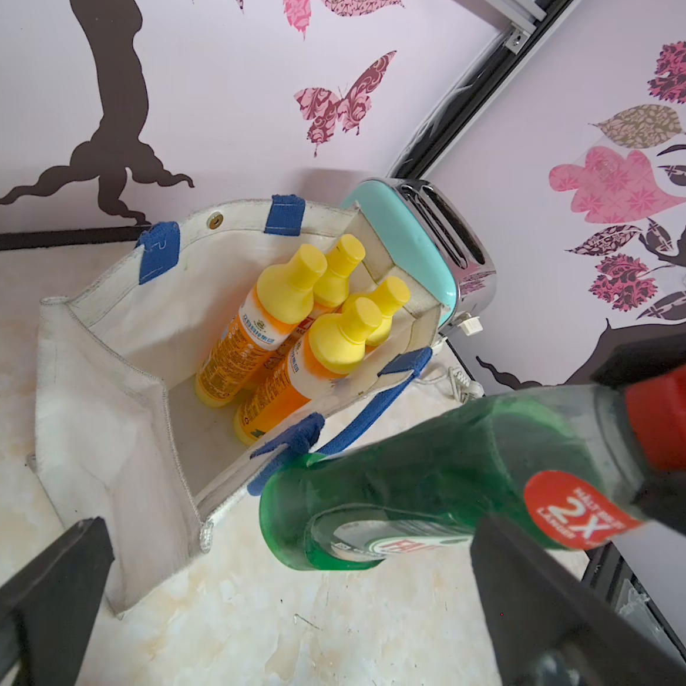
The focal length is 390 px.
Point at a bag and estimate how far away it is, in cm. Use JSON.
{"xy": [164, 501], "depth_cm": 21.4}
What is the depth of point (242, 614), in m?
0.380
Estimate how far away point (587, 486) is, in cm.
11.0
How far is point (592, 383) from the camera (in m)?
0.121
